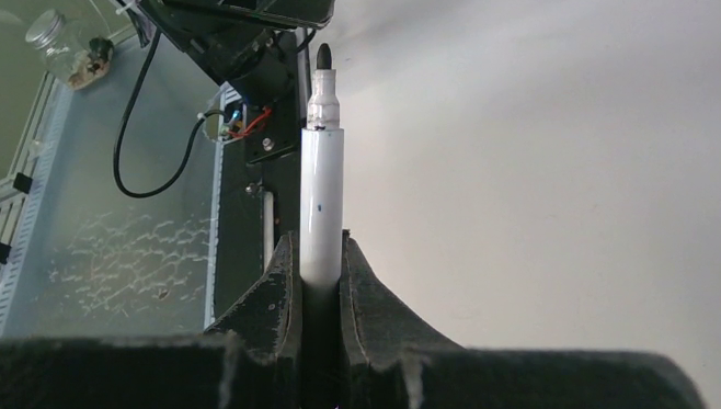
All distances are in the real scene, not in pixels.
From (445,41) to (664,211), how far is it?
0.269m

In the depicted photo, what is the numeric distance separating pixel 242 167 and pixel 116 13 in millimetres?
507

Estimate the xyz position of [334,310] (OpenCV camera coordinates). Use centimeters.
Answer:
(-0.5, 2.2, 9.7)

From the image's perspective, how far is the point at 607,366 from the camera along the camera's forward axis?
35 millimetres

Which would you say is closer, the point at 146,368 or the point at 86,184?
the point at 146,368

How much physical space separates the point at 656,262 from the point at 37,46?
865 mm

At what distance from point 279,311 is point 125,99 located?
0.748 meters

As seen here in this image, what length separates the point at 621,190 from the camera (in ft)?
1.204

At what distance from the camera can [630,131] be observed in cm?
38.4

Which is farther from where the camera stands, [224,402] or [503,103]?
[503,103]

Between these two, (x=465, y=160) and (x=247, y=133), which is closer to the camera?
(x=465, y=160)

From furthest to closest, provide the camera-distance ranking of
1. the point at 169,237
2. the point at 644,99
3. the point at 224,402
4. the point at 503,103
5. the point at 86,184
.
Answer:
the point at 86,184, the point at 169,237, the point at 503,103, the point at 644,99, the point at 224,402

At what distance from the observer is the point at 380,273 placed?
1.360 feet

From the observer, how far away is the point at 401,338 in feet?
0.248

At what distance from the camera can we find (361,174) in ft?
1.544

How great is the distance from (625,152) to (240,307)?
0.373 metres

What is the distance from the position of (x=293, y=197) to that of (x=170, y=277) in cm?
16.4

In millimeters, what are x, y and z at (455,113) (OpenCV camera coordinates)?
(90, -88, 458)

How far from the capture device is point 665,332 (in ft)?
1.040

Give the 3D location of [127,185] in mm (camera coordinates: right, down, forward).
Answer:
(-314, -25, 614)

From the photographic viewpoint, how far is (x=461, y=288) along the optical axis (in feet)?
1.249

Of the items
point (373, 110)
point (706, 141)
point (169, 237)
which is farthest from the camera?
point (169, 237)

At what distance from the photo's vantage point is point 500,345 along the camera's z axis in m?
0.351
